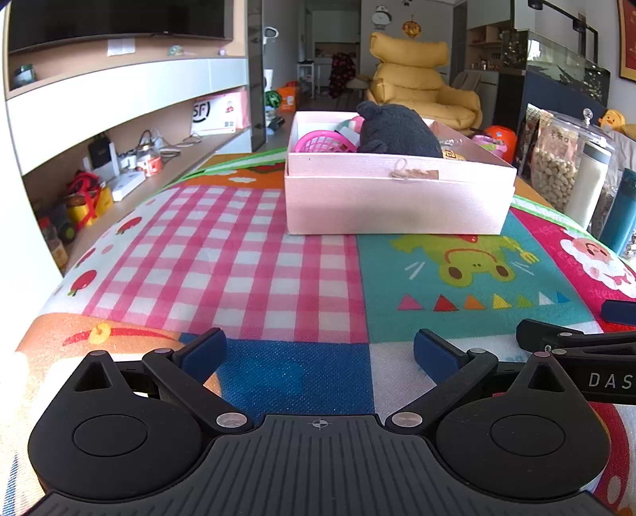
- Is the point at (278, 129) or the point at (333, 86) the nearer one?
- The point at (278, 129)
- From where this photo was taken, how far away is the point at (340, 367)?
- 144mm
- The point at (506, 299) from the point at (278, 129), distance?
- 3021mm
